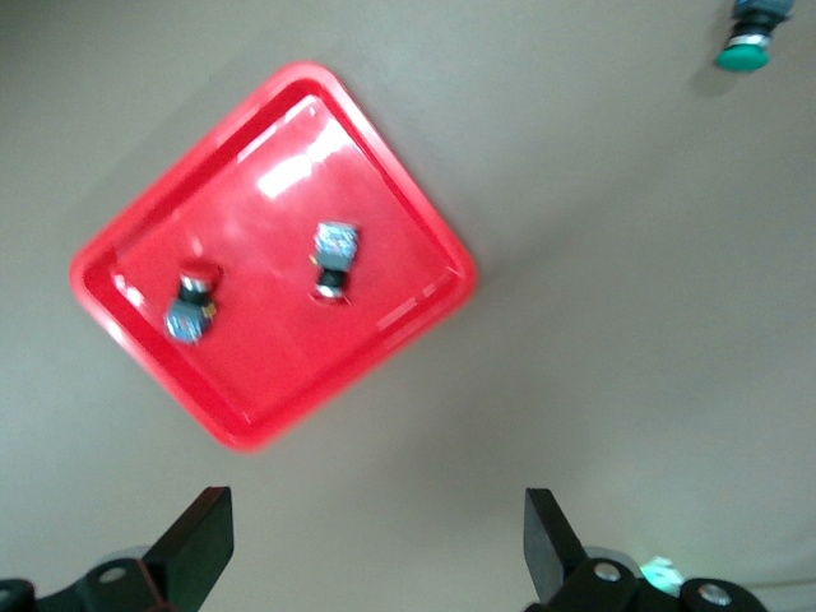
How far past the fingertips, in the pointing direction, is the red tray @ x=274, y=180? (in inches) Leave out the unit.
12.7
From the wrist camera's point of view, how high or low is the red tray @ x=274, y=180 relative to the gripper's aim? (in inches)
6.3 up
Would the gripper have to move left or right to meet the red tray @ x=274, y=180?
left
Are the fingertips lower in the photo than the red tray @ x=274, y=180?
yes
